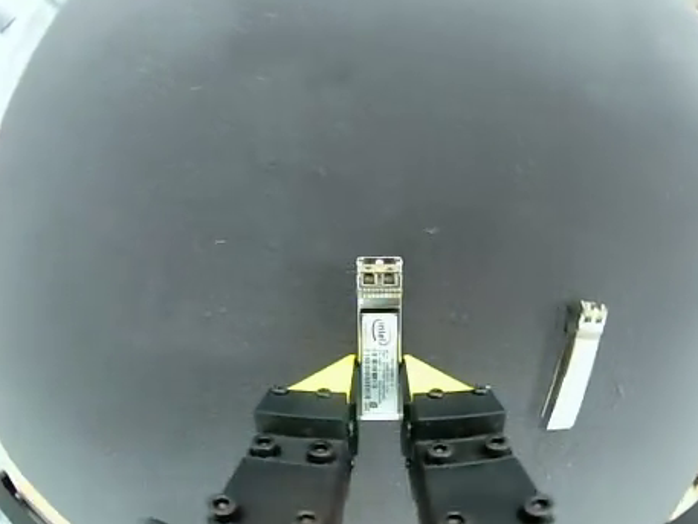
Q: how far away is the point at [483, 37] from the camera in this shot
Use mm.
A: 115
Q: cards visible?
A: Nope
Q: Any optical module in view?
A: Yep
